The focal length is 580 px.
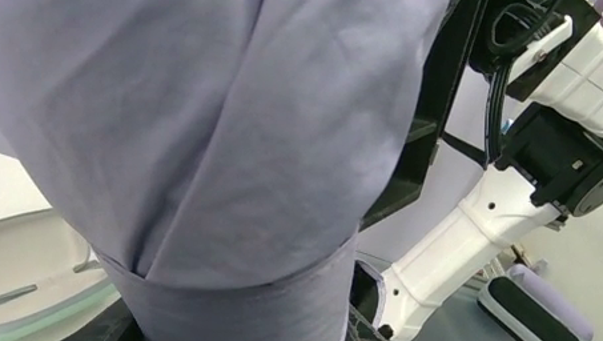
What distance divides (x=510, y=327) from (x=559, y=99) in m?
0.669

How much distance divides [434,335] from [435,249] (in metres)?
0.363

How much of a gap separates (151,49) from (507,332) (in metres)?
1.009

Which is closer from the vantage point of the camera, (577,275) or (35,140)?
(35,140)

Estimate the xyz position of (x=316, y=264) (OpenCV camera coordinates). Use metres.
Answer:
(0.002, 0.014, 0.084)

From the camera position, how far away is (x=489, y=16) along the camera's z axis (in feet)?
0.923

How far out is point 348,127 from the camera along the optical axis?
0.244 ft

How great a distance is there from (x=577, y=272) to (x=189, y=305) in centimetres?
287.8

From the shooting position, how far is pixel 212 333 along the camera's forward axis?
9.0 centimetres

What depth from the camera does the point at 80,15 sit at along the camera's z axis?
6.8 centimetres

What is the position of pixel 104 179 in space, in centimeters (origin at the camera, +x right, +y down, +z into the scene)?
(-2.7, 0.1, 7.8)

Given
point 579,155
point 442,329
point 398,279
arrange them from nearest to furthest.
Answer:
point 579,155
point 398,279
point 442,329

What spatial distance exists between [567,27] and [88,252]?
528 mm

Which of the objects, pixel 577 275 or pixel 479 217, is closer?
pixel 479 217

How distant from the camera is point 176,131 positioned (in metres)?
0.073

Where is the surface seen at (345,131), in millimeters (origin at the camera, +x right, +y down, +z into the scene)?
(5, -5, 74)

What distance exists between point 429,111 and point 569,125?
1.180 ft

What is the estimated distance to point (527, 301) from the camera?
97.5cm

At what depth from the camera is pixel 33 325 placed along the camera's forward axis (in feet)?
1.686

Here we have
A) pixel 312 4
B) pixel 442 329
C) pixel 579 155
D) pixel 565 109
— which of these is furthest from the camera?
pixel 442 329

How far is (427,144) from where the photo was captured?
7.44 inches

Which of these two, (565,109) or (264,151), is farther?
(565,109)

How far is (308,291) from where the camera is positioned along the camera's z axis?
0.088 m
